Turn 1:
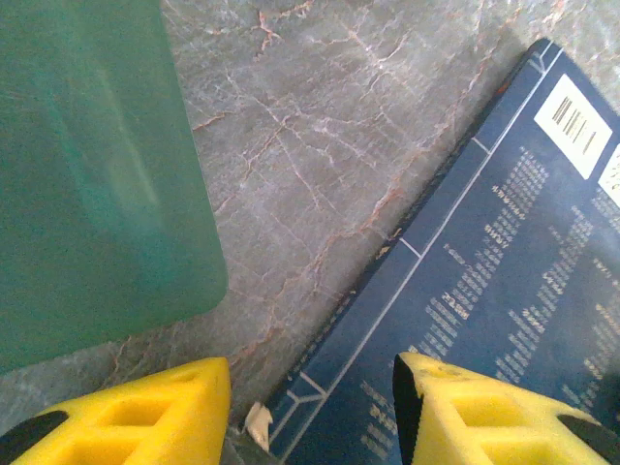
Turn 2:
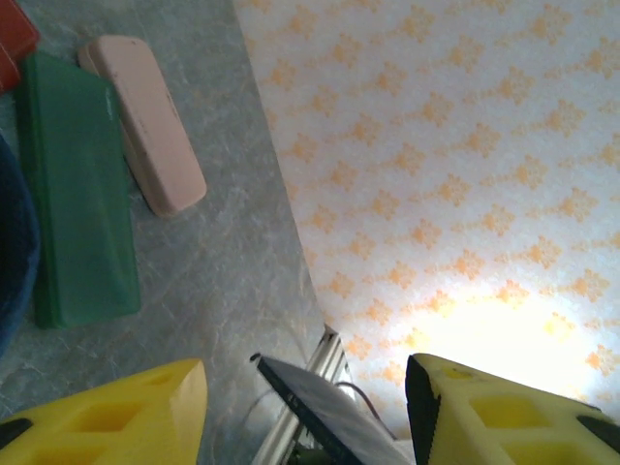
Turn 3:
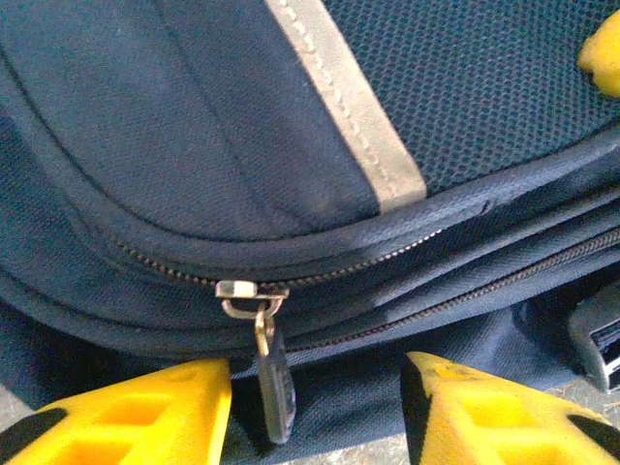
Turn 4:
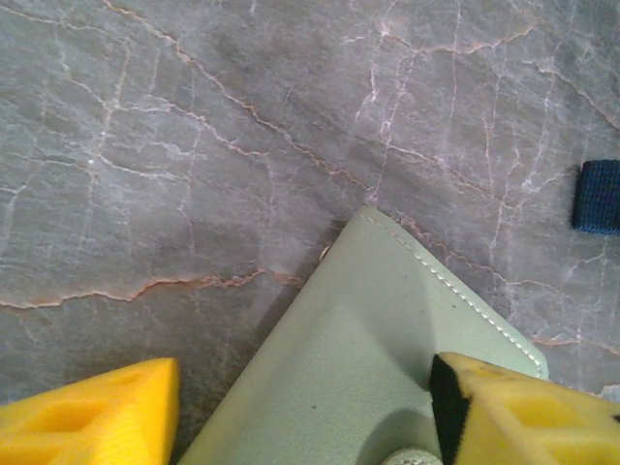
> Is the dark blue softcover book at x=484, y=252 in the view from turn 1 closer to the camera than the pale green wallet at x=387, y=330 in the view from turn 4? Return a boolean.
false
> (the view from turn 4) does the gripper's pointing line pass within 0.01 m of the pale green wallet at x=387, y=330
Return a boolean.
false
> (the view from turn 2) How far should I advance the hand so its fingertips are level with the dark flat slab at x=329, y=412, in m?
0.081
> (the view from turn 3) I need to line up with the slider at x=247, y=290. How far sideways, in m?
left: 0.013
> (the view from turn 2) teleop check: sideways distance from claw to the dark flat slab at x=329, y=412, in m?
right: 0.012
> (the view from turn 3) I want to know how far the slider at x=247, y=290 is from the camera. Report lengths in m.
0.076
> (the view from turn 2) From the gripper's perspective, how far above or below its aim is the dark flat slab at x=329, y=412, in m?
down: 0.113
